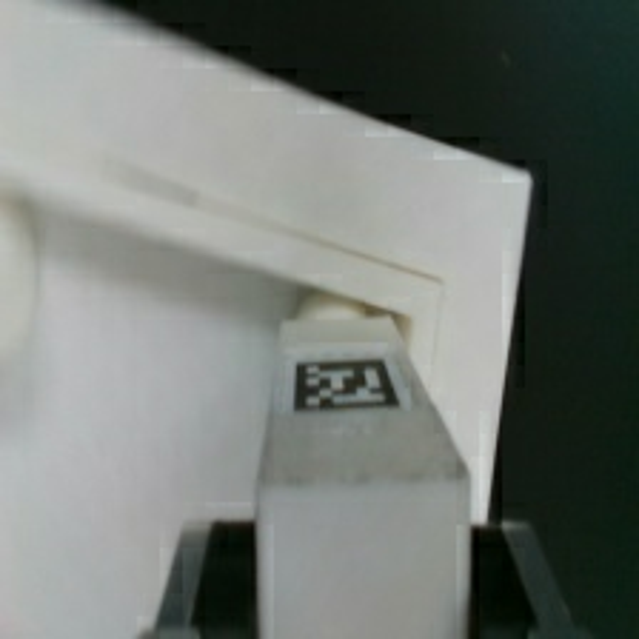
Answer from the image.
Checking the spot at pixel (329, 514) against the spot at pixel (591, 226), the one with less depth is the spot at pixel (329, 514).
In this photo, of the spot at pixel (577, 577) and the spot at pixel (261, 243), the one closer to the camera is the spot at pixel (261, 243).
The depth of the spot at pixel (149, 303) is 146 mm.
Relative to the camera, the spot at pixel (104, 543) sits at a depth of 154 mm.
Going straight from the spot at pixel (577, 577) to the spot at pixel (261, 243) covers 133 mm.
distance from the spot at pixel (104, 543) to the spot at pixel (494, 392) is roughly 129 mm
